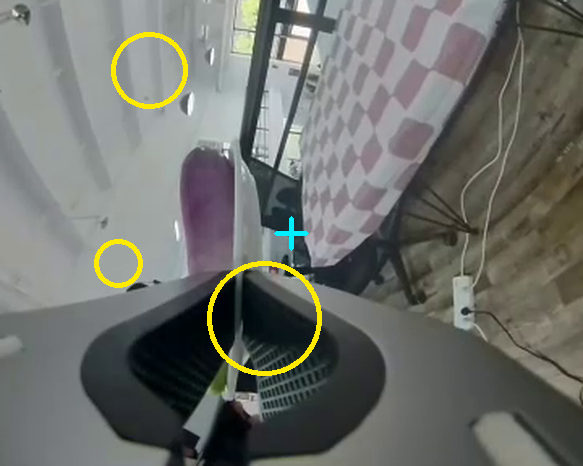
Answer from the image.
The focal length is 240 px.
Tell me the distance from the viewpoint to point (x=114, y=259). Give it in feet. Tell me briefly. I'd estimate 12.6 ft.
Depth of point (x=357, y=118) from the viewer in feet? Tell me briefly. 2.0 ft, roughly.
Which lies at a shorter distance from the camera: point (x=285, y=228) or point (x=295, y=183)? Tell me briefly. Going with point (x=295, y=183).
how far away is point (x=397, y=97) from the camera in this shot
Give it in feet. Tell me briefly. Maybe 1.4 ft.
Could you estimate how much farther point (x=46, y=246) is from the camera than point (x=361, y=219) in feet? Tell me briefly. 6.7 ft, approximately.
